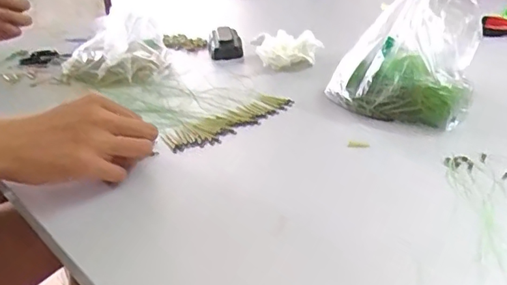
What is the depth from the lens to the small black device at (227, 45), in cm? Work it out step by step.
Opposite edges: (208, 44), (242, 44)
Physical span parallel to the image plane ≈ 5.7 cm
Apparent span = 242 - 208 = 34 px
Focal length ≈ 520 px
Depth = focal length × physical span / apparent span = 520 × 5.7 / 34 = 87.2 cm
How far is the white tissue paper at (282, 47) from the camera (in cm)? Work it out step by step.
Opposite edges: (256, 53), (322, 43)
Physical span parallel to the image plane ≈ 10.2 cm
Apparent span = √((322 - 256)² + (53 - 43)²) = 67 px
Depth = focal length × physical span / apparent span = 520 × 10.2 / 67 = 79.2 cm
